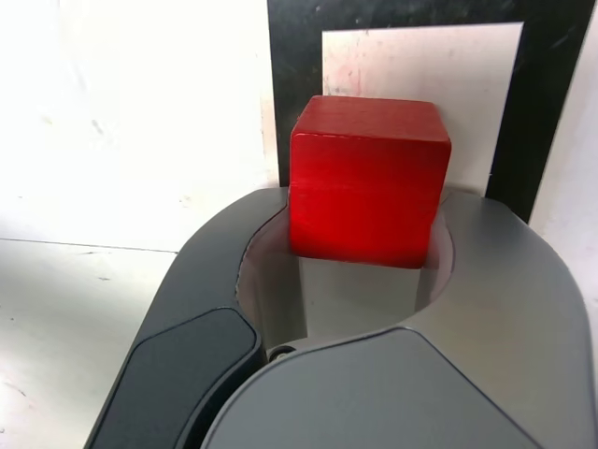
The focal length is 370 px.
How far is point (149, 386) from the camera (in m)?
0.063
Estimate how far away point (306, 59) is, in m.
0.126
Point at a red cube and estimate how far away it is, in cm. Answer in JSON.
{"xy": [367, 182], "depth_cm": 9.6}
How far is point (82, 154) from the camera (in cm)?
16.0
